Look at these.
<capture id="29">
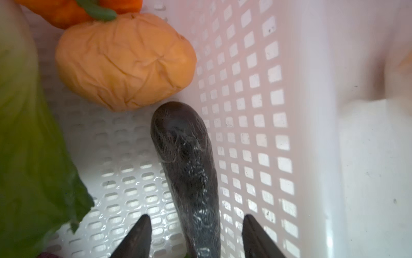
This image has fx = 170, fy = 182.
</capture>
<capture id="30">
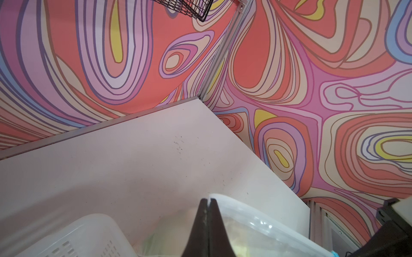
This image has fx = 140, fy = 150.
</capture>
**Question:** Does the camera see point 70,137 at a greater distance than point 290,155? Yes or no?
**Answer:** No.

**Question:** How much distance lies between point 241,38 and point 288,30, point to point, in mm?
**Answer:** 183

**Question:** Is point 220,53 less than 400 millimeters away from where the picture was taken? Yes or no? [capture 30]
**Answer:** No.

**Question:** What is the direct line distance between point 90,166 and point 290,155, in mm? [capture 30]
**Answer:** 737

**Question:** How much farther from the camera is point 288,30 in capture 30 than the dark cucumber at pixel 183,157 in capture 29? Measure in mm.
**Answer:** 414

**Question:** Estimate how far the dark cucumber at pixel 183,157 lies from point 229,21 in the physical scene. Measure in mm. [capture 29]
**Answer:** 84

